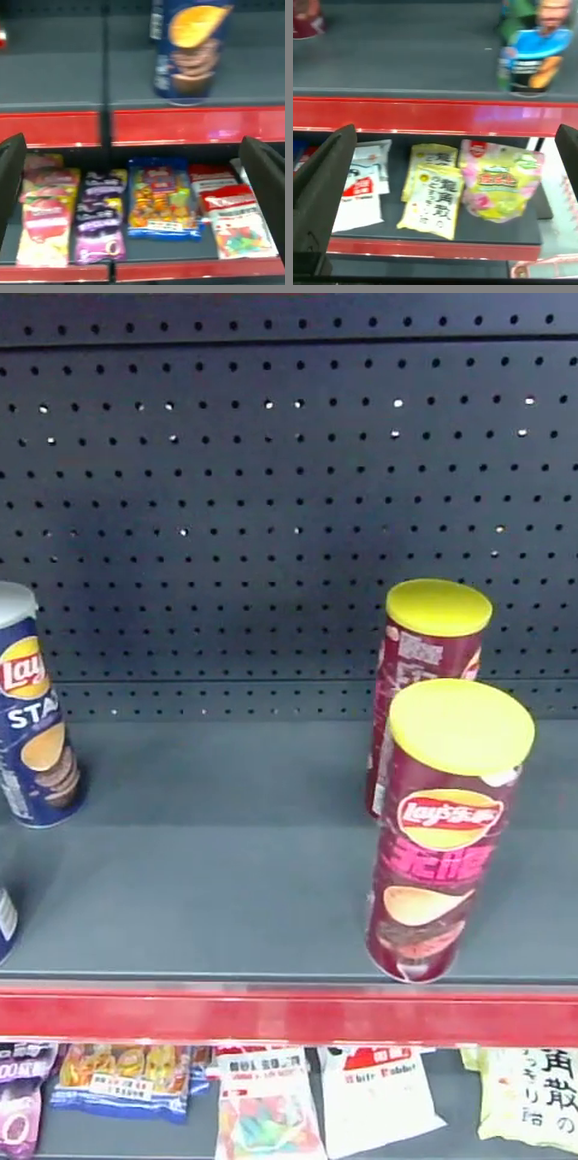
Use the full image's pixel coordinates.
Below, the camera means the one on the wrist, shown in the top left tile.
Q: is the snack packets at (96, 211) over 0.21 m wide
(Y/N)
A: N
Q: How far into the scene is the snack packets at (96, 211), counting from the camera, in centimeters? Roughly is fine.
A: Roughly 66 cm
